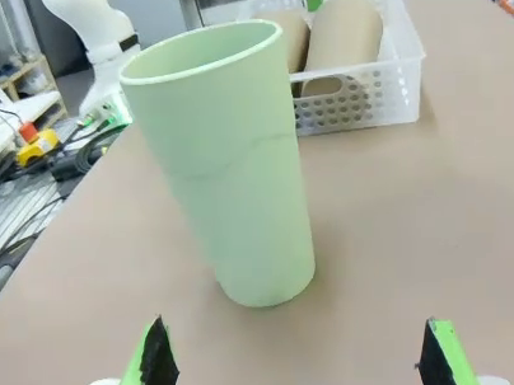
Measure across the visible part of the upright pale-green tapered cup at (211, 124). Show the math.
Physical span ≈ 16.9 cm
Edge pixels: (199, 29), (235, 301)
Span in the image = √((235 − 199)² + (301 − 29)²) = 274 px
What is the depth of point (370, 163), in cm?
40.0
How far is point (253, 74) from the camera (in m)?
0.200
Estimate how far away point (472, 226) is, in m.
0.305
